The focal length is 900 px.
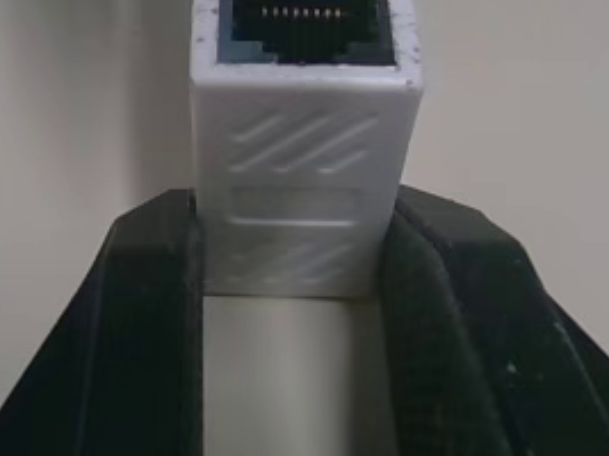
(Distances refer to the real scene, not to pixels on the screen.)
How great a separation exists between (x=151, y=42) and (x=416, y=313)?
6.2 cm

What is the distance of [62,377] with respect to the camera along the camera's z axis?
6.7 centimetres

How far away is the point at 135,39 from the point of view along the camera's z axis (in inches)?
4.91

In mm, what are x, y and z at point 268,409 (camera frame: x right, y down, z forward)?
(-4, 18, 95)

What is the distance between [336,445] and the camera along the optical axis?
93 millimetres

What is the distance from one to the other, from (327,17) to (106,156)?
4.2 centimetres

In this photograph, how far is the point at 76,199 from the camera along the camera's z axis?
107 millimetres

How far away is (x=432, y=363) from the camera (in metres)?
0.078

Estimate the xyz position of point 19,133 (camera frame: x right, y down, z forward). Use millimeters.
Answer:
(-37, -12, 113)

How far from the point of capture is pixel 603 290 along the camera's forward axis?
0.353 feet

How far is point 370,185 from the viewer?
0.284 ft

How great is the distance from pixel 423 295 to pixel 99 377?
30 millimetres

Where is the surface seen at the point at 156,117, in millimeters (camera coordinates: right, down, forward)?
(-20, -15, 116)

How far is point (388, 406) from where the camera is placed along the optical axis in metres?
0.095

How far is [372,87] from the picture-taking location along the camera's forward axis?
0.078m
